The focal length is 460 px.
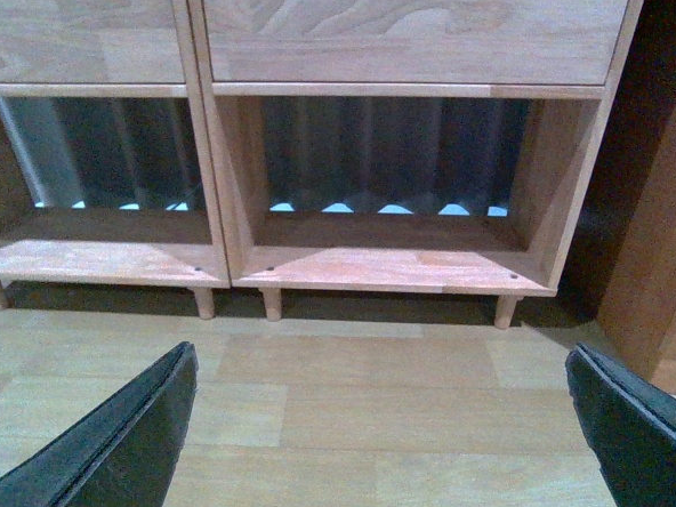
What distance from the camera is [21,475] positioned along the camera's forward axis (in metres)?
0.064

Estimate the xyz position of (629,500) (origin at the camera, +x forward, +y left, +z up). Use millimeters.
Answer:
(81, -53, -45)

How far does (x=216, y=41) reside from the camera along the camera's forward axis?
24.55 inches

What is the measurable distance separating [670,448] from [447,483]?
0.649 m

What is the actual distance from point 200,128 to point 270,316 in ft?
1.321

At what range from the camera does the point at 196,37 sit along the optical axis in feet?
2.039

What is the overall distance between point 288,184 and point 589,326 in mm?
715

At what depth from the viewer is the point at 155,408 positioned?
8.1cm

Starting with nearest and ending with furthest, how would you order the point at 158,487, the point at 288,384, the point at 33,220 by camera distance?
the point at 158,487, the point at 288,384, the point at 33,220

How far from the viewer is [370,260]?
35.95 inches

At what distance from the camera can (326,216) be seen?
3.447 feet

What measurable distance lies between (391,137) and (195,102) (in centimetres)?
45.9

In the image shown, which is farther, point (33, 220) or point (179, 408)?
point (33, 220)

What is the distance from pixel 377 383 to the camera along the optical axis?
2.627 feet

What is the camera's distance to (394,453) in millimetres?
681

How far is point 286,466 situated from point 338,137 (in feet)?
2.177

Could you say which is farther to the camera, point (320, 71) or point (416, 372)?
point (416, 372)

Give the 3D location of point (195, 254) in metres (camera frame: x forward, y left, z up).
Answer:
(0.933, 0.291, -0.001)

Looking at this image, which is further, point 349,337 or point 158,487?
point 349,337

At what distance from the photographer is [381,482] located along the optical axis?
2.108 feet

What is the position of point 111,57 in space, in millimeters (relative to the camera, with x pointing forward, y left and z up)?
(642, 320, 277)

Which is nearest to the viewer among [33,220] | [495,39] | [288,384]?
[495,39]

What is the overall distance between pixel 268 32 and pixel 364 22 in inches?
5.08
